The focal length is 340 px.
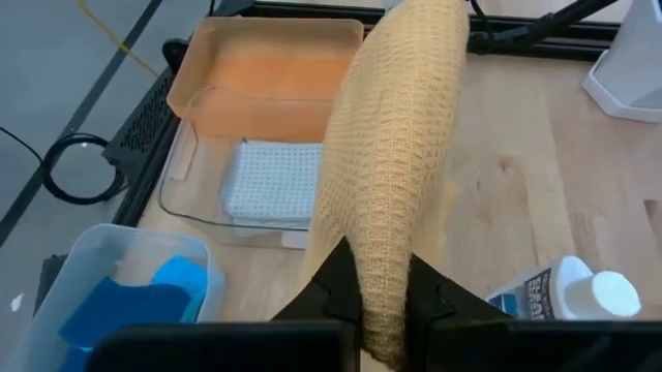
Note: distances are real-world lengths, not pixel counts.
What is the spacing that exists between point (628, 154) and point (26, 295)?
175.9 cm

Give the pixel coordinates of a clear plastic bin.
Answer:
(258, 212)

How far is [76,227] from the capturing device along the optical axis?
1.328 m

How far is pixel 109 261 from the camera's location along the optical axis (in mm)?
355

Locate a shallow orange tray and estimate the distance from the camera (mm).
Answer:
[270, 82], 526 mm

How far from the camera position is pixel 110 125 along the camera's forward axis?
1.557 m

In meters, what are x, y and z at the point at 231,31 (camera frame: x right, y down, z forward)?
(-0.163, -0.252, 0.528)

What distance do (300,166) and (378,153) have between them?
0.989 feet

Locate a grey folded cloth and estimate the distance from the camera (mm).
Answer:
(272, 180), 382 mm

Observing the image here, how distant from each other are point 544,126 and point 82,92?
2005mm

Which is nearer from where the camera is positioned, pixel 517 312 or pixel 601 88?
pixel 517 312

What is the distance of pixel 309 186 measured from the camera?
377 millimetres

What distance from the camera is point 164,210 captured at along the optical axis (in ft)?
1.383

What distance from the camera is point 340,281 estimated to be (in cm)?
7.3

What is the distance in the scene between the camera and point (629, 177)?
16.94 inches

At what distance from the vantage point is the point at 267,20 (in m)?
0.515

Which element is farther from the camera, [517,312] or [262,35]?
[262,35]

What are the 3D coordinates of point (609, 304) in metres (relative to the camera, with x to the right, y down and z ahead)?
(0.159, 0.066, 0.191)

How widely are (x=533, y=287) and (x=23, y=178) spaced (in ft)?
6.307

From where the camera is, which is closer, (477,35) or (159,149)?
(159,149)
